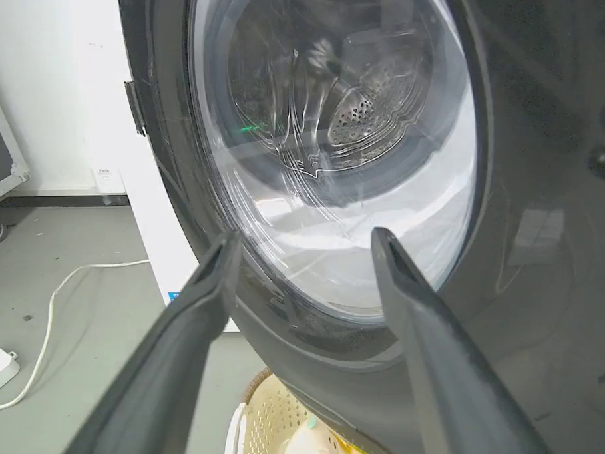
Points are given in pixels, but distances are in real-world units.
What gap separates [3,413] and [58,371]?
9.8 centimetres

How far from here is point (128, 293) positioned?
0.79m

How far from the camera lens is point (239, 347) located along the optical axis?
65.0cm

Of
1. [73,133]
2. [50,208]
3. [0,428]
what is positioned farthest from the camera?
[50,208]

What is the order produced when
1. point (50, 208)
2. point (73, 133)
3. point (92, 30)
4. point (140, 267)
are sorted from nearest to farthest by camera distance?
point (92, 30)
point (140, 267)
point (73, 133)
point (50, 208)

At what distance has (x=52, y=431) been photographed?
0.54m

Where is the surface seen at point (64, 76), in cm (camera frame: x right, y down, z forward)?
(-67.0, -42.3, 90.1)

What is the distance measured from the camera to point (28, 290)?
2.680ft

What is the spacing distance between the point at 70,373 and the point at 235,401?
0.34 metres

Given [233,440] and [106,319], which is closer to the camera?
[233,440]

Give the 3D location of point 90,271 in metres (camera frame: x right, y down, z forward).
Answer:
(-0.563, 0.119, 0.869)

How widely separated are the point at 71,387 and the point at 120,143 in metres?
0.48

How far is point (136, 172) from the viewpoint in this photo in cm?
45.7

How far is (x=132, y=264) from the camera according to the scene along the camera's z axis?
2.894 feet

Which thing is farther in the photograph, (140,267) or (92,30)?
(140,267)

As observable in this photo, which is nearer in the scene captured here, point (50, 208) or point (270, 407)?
point (270, 407)

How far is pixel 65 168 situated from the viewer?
106.6cm

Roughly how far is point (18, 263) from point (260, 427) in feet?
2.91

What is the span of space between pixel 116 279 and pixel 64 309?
0.410ft

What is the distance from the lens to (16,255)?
93.8cm

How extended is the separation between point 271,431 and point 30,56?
111.2 cm

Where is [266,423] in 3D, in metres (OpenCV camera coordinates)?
(-0.051, 0.273, 0.453)

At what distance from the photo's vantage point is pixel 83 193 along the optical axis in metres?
1.12
